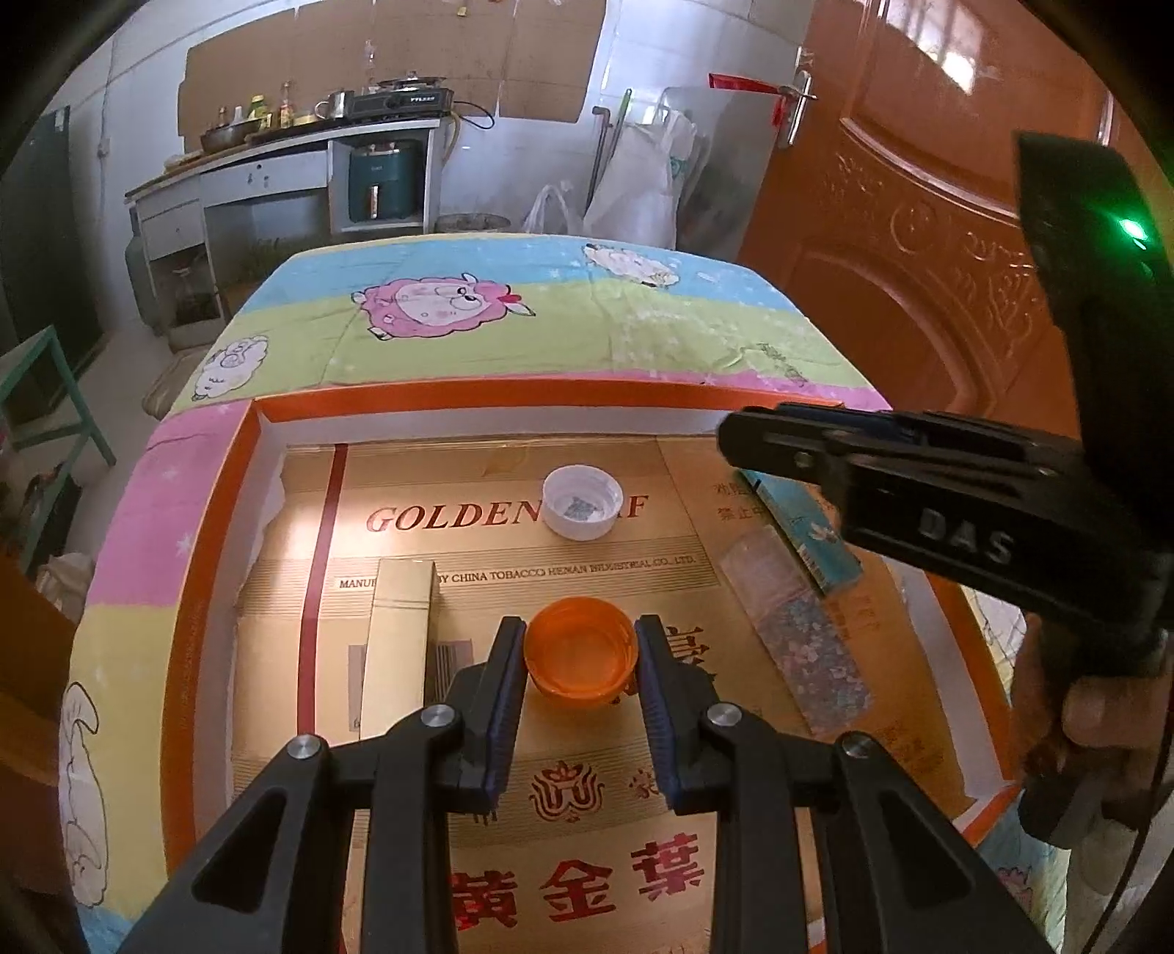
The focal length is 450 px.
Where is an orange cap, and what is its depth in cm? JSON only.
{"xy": [580, 641], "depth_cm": 12.4}
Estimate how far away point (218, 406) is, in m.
0.187
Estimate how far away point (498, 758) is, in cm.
7.5
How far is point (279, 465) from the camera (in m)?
0.167
